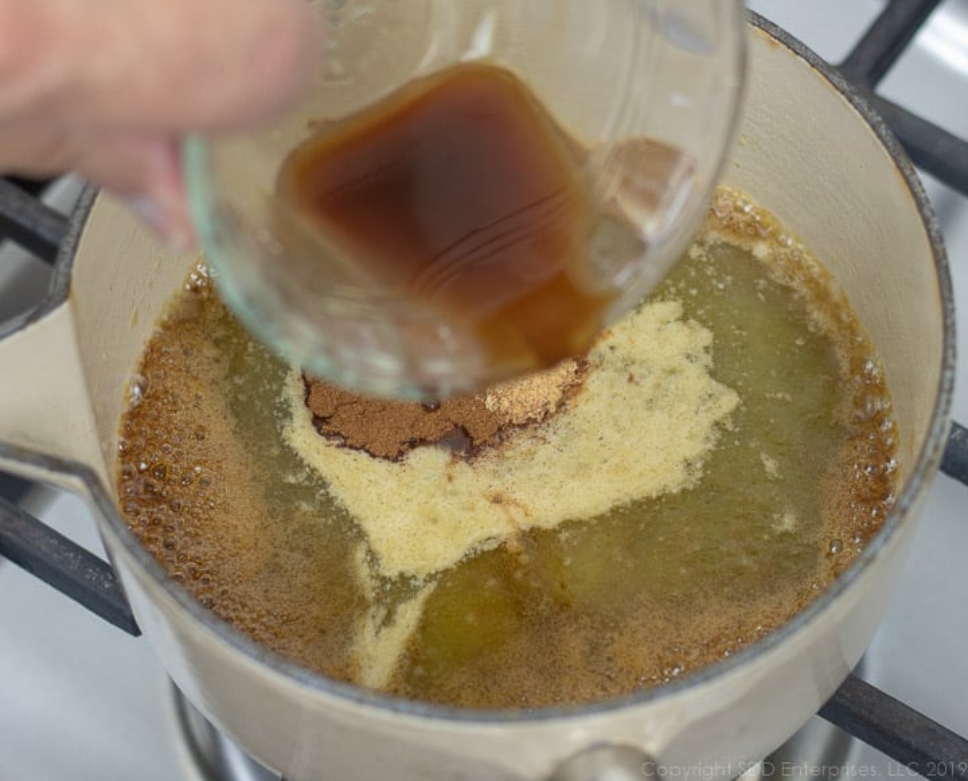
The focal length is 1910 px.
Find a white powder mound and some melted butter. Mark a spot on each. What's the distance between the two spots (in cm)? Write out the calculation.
White powder mound: at (541, 463), depth: about 36.4 cm
Melted butter: at (570, 569), depth: about 35.3 cm
Gap across the image: about 2.0 cm
Depth gap = 36.4 - 35.3 = 1.1 cm
Total distance = sqrt(gap across the image^2 + depth gap^2) = sqrt(2.0^2 + 1.1^2) = 2.3 cm
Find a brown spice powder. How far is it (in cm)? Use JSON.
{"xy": [440, 418], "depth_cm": 36.9}
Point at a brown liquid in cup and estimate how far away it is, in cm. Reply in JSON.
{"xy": [461, 210], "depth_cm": 32.5}
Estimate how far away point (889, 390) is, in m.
0.367
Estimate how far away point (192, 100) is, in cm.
25.9
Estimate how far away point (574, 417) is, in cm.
37.1
